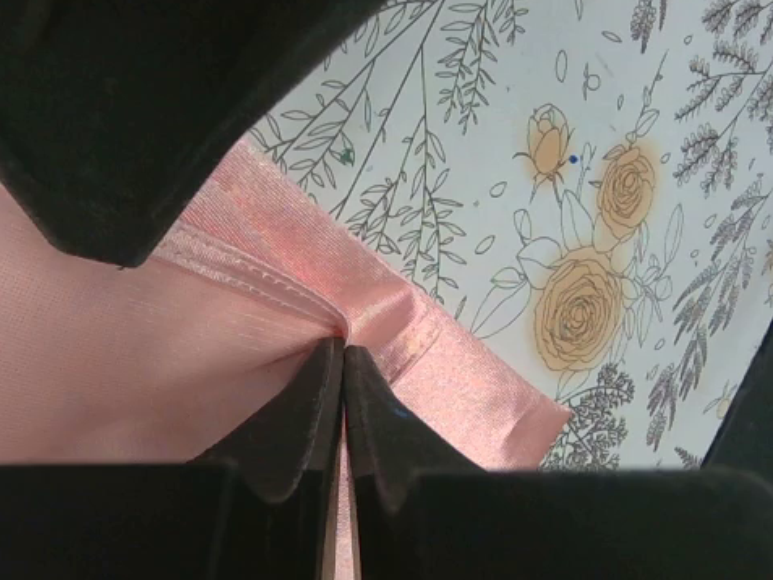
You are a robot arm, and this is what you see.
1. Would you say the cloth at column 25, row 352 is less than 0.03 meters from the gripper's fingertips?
nope
